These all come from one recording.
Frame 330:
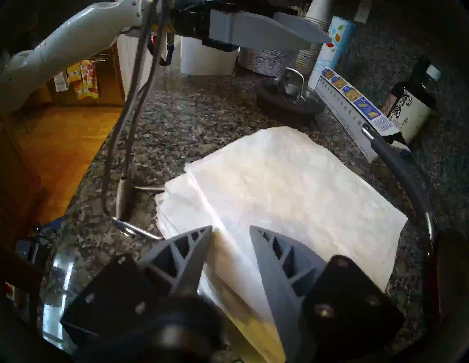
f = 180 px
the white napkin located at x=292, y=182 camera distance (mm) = 162
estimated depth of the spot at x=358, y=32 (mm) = 473
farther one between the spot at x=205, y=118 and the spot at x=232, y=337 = spot at x=205, y=118
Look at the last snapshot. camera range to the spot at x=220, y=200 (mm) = 142
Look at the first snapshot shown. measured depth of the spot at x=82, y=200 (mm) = 162
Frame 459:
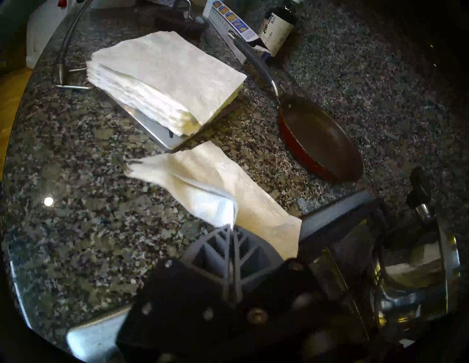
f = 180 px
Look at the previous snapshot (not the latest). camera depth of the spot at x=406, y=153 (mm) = 257
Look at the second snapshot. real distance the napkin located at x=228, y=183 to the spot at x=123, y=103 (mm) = 159
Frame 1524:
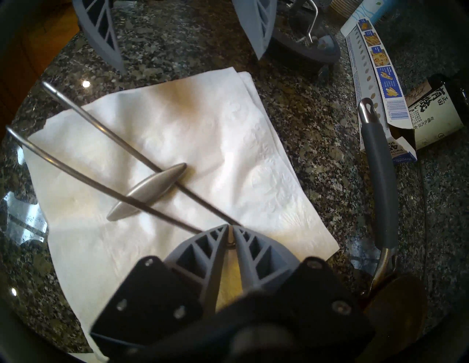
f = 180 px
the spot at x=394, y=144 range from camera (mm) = 188
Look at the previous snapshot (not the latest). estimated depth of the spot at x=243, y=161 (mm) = 256
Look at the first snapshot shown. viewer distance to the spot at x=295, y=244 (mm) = 93
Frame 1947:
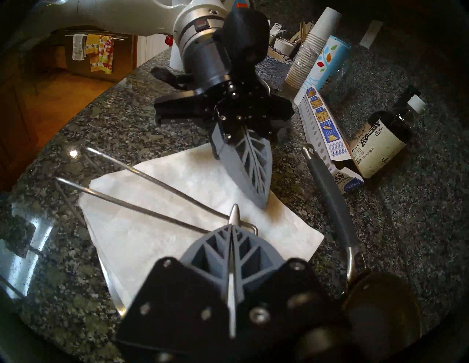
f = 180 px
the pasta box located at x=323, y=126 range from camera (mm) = 340
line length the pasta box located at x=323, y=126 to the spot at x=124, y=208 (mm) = 360
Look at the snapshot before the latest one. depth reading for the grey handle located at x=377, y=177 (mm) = 149
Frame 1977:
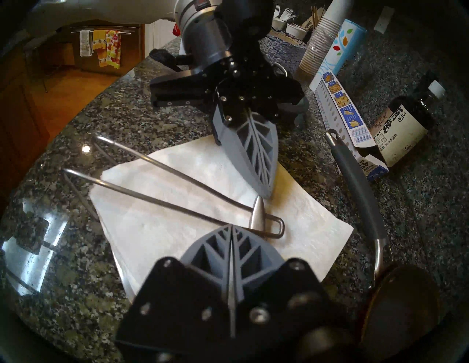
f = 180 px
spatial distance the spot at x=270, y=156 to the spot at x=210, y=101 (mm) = 82
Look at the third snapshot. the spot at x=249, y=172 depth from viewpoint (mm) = 127
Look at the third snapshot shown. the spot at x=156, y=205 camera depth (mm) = 105
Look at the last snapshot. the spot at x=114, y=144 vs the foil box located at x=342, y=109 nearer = spot at x=114, y=144
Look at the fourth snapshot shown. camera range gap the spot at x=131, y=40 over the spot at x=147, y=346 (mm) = 1375
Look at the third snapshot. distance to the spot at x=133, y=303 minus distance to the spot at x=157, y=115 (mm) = -63
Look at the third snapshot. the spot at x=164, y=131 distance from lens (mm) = 117
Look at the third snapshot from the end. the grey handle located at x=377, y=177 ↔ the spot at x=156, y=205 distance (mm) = 187
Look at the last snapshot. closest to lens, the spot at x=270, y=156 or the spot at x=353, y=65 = spot at x=270, y=156
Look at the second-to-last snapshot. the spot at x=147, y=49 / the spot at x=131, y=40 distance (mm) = 196
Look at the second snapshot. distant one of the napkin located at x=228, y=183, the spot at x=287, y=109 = spot at x=287, y=109
